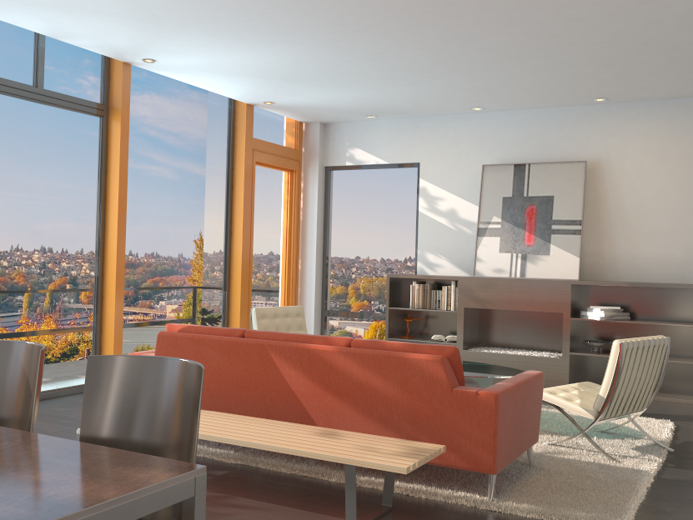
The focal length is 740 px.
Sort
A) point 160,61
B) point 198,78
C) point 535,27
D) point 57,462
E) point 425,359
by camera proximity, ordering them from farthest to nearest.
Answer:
point 198,78 → point 160,61 → point 535,27 → point 425,359 → point 57,462

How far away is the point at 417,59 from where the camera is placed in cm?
668

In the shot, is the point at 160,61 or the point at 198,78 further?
the point at 198,78

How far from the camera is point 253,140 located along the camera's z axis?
29.4 ft

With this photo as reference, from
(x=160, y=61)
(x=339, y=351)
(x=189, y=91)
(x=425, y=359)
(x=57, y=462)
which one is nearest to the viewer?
(x=57, y=462)

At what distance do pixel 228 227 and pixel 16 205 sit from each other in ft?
9.37

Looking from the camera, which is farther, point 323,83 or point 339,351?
point 323,83

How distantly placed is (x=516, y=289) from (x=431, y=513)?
176 inches

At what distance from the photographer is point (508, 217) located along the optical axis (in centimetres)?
846

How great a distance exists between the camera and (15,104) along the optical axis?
20.8 ft

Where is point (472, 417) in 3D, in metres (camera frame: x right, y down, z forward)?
(0.67, 0.83, 3.90)

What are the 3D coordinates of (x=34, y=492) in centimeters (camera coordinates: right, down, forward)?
(-75, 56, 181)

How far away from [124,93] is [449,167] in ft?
12.9

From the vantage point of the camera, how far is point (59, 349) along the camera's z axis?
267 inches

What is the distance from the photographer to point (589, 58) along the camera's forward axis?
646cm

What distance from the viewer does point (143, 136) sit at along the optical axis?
764 centimetres

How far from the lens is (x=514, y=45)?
20.2 feet

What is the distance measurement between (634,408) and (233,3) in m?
4.09

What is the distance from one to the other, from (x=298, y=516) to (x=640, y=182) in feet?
19.3

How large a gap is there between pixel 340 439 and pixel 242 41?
3794mm

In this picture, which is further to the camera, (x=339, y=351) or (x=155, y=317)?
(x=155, y=317)

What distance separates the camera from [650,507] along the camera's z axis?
4005 millimetres

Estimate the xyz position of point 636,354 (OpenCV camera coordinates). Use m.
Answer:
(1.96, 0.64, 4.95)
